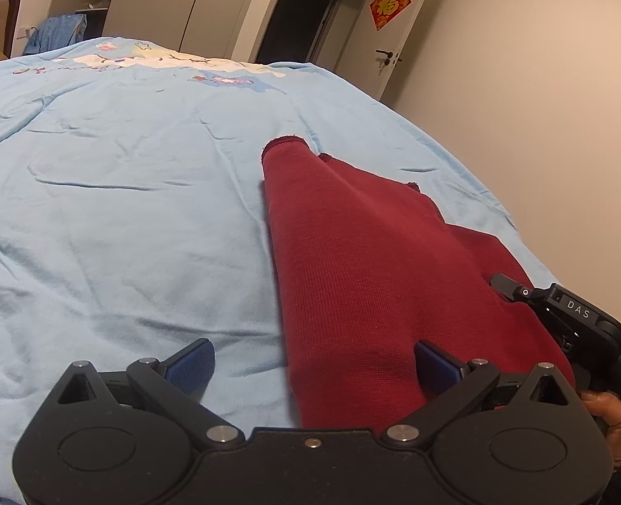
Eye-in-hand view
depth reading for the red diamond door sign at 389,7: 191.8 cm.
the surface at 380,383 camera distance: 11.4 cm.
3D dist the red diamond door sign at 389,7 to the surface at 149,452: 290.9 cm.
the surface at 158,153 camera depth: 28.5 cm.
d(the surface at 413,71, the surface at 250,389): 284.4 cm.
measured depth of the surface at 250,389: 13.8 cm.
